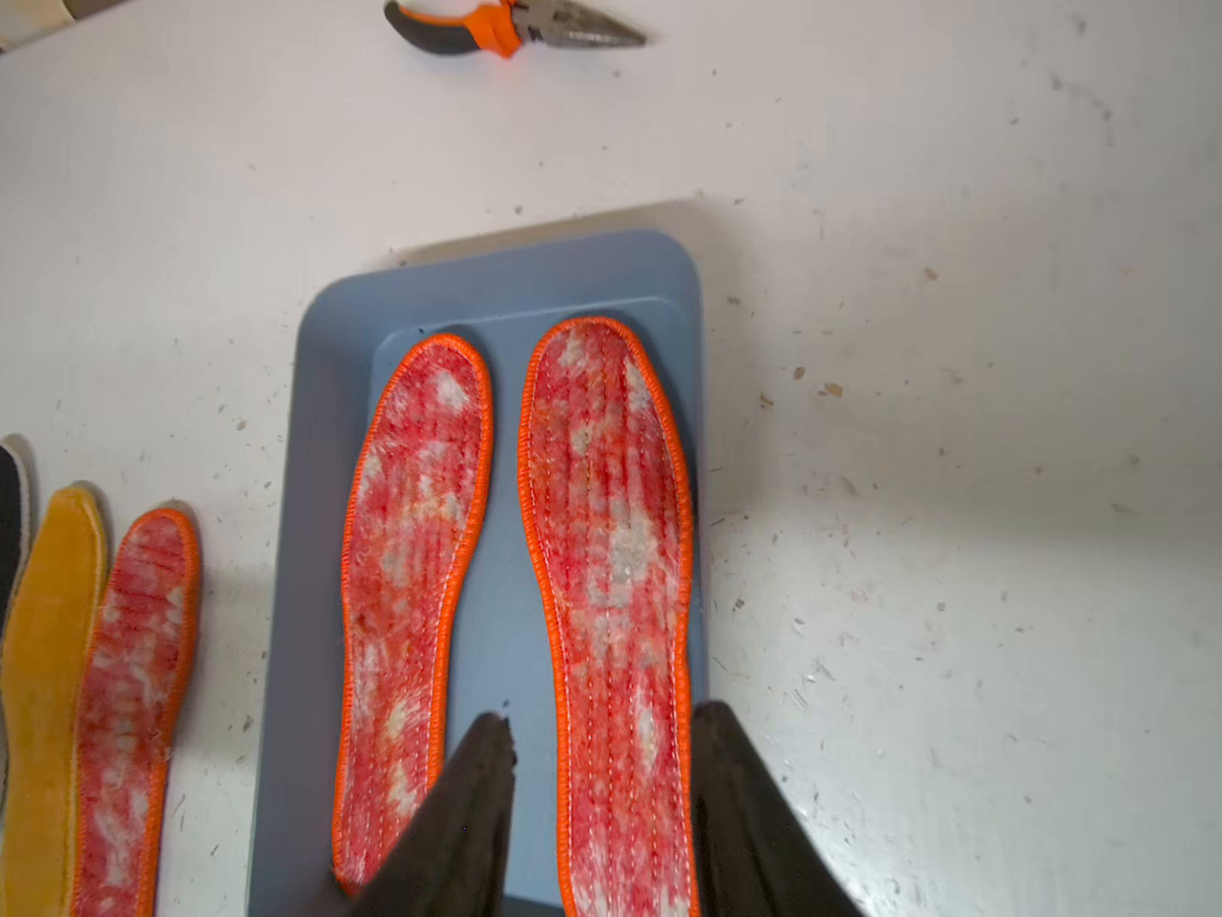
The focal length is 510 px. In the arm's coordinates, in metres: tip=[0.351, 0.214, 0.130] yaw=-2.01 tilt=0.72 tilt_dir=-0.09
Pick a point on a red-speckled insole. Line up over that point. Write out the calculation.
Red-speckled insole: at (605, 475)
Where the gripper would land: (677, 651)
Gap right in the image ~ -0.028 m
Gap up in the image ~ 0.064 m
Image right, in the arm's axes = (cos(yaw), sin(yaw)) = (cos(-2.01), sin(-2.01)) = (-0.425, -0.905)
Image up, in the arm's axes = (-sin(yaw), cos(yaw)) = (0.905, -0.425)
Move = gap right * image right + gap up * image up = -0.028 * (-0.425, -0.905) + 0.064 * (0.905, -0.425) = (0.070, -0.002) m
Goal = tip + move = (0.351, 0.214) + (0.070, -0.002) = (0.421, 0.212) m
Distance to move = sqrt(0.070**2 + (-0.002)**2) = 0.070 m
Lined up before moving (within 0.02 m)? 0.070 >= 0.02, so no
